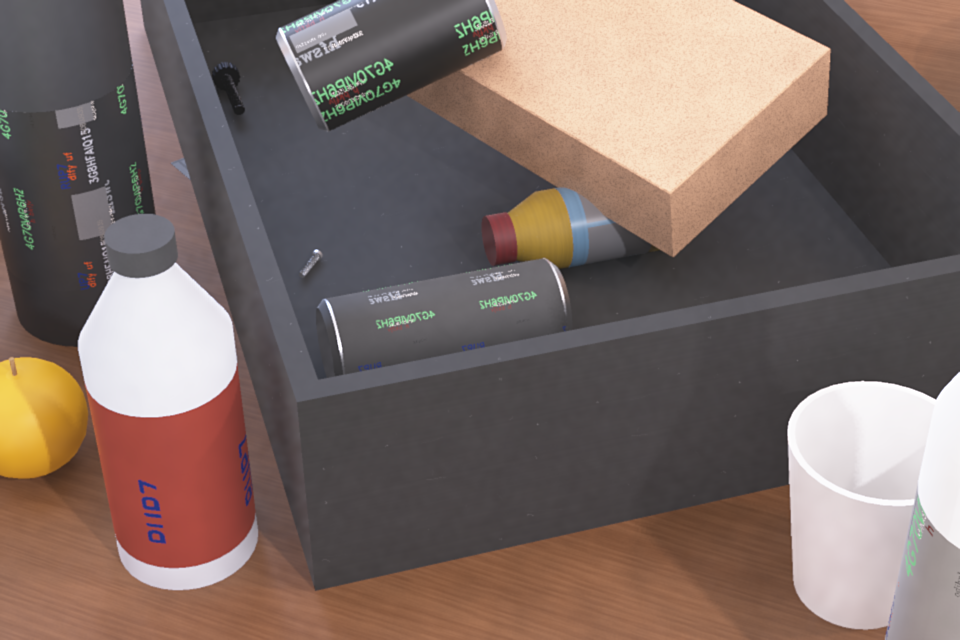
For my depth test, please say which of the box at [641, 103] and the spot at pixel [433, 538] is the farther object.
box at [641, 103]
Distance from the can at [384, 51] to the box at [641, 103]? [m]
0.150
Taking the cup at [842, 524] as the closer one, how much farther is the can at [384, 51]? [m]
0.211
